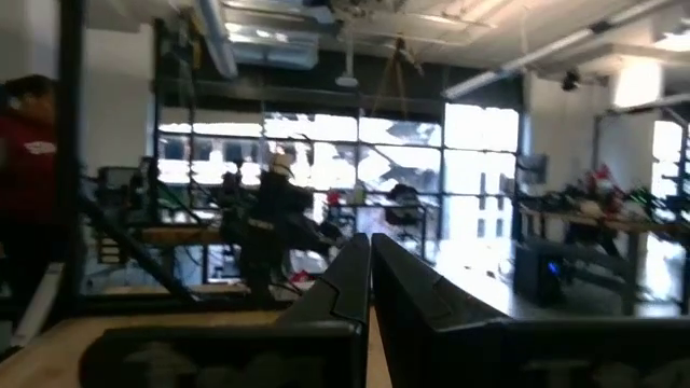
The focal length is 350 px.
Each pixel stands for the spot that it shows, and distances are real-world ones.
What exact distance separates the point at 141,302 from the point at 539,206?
3937 mm

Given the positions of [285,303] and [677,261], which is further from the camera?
[677,261]

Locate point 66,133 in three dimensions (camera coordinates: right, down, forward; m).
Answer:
(-0.510, -0.107, 0.641)

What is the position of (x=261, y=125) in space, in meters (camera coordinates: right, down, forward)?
(-1.067, -0.861, 4.620)

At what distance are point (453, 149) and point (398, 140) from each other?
2.685 ft

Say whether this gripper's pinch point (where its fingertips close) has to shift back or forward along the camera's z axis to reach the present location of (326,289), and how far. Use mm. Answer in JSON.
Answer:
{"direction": "back", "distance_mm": 39}

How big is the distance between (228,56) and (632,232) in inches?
168.16

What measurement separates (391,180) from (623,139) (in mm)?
2608

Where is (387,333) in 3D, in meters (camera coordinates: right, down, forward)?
(0.011, 0.034, 0.085)

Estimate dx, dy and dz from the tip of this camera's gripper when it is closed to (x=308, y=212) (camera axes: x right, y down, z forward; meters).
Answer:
(-0.075, 0.023, 0.565)

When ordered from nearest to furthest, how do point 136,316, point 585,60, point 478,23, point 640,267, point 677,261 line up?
point 136,316
point 640,267
point 677,261
point 478,23
point 585,60

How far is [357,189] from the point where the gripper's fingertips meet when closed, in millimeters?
4556

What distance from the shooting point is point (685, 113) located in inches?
131.80

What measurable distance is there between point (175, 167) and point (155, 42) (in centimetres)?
223.6

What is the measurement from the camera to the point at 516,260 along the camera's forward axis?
3.436 m

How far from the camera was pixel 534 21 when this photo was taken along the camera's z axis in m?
3.818

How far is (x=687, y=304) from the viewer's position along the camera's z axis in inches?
109.66

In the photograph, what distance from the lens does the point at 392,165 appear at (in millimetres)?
4935

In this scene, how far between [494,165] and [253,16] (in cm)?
374.2

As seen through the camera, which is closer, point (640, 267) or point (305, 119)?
point (640, 267)

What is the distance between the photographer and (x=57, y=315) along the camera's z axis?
2.110ft

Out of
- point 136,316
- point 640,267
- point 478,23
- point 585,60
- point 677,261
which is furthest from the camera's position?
point 585,60

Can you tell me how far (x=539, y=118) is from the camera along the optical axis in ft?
15.518

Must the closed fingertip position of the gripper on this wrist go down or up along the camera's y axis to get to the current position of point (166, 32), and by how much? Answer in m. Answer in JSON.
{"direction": "up", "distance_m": 0.866}

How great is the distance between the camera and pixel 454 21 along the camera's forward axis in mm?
3929

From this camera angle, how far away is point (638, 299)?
278.8 cm

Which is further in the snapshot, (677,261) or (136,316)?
(677,261)
